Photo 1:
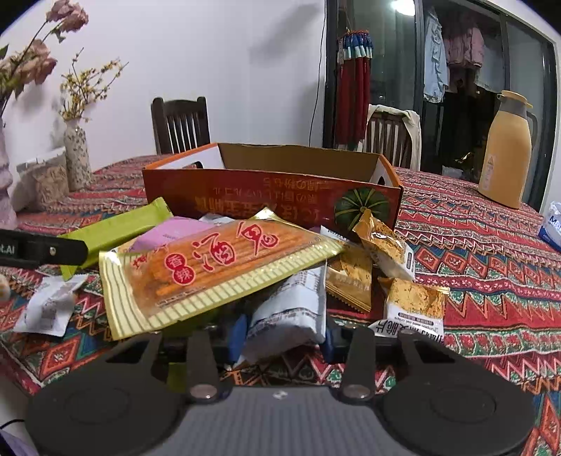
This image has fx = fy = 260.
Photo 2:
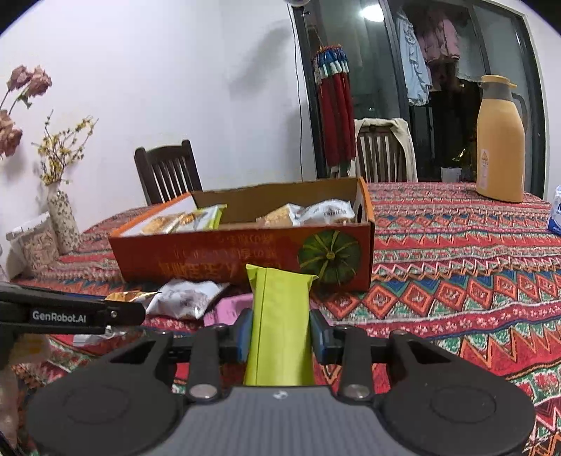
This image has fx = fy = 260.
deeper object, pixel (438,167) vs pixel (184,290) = pixel (438,167)
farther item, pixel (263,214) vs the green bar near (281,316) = pixel (263,214)
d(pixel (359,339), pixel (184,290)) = 19.2 centimetres
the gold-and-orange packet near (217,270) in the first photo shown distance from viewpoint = 15.1 centimetres
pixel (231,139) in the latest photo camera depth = 177.8 centimetres
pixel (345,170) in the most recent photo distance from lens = 148.6 centimetres
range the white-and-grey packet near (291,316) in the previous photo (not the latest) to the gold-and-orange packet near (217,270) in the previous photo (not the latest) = 5.8 centimetres
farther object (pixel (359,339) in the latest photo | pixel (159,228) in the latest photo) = pixel (159,228) in the latest photo
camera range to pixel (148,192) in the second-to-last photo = 31.7 centimetres
